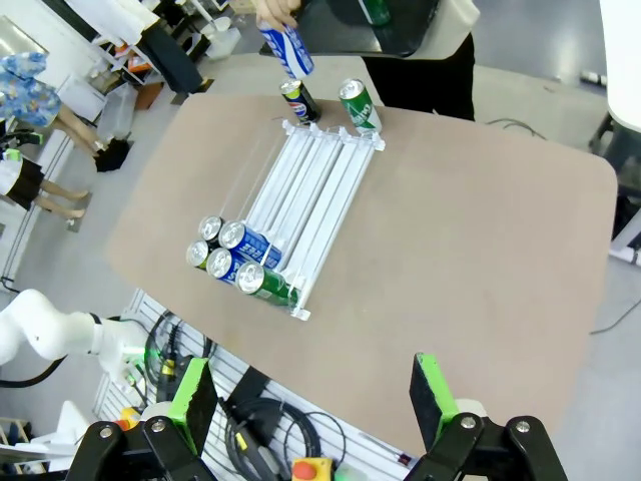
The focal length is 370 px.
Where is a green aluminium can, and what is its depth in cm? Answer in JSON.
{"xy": [355, 97], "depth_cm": 61.5}
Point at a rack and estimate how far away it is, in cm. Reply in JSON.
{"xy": [310, 185], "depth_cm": 73.5}
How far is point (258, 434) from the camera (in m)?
0.746
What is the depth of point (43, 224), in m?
3.160
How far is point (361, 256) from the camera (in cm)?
64.7
